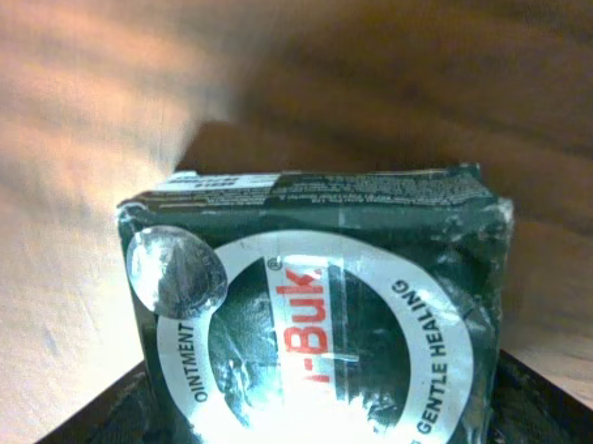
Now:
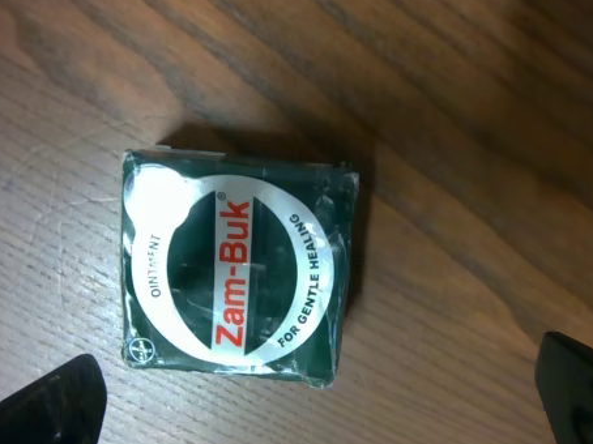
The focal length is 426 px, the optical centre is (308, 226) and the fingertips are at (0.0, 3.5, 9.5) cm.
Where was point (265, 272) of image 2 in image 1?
[359, 364]
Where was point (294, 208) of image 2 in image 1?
[399, 271]
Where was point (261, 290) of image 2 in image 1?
[355, 389]
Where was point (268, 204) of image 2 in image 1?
[353, 269]
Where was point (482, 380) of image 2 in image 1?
out of view
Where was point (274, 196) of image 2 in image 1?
[364, 257]
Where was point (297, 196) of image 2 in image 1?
[402, 254]
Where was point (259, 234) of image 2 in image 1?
[343, 313]
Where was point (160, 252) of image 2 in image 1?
[196, 345]
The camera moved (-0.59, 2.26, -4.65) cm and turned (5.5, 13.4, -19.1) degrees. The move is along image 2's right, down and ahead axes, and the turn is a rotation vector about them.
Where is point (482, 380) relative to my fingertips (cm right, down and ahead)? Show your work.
Match in image 1: out of view, so can't triangulate
Depth ≈ 15.3 cm
Right of the camera = (x − centre x) × depth / focal length = (482 − 308) × 15.3 / 426 = 6.2 cm
Down from the camera = (y − centre y) × depth / focal length = (380 − 226) × 15.3 / 426 = 5.5 cm
Offset = (right, down, depth) − fingertips = (6.2, 5.5, 15.3) − (0.0, 3.5, 9.5) = (6.2, 2.0, 5.8) cm
Between the fingers? no
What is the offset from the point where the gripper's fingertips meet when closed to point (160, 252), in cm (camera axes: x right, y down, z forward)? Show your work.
Match in image 1: (196, 345)
Lens distortion: small
With the camera's turn undone = (196, 345) rotated by (-5.5, -13.4, 19.1) degrees = (30, 338)
Shift in x = 30 − 160 = -130 px
Pixels from centre = 30 − 308 = -278 px
Depth = (focal length × move right − pixels from centre × move ahead) / shift = (426 × (-0.59) − (-278) × (-4.65)) / (-130) = (-251.34 − 1292.7) / (-130) = -1544.04 / (-130) = 11.9 cm
Right of the camera = (x − centre x) × depth / focal length = (160 − 308) × 11.9 / 426 = -4.1 cm
Down from the camera = (y − centre y) × depth / focal length = (252 − 226) × 11.9 / 426 = 0.7 cm
Offset = (right, down, depth) − fingertips = (-4.1, 0.7, 11.9) − (0.0, 3.5, 9.5) = (-4.1, -2.8, 2.4) cm
Between the fingers? no
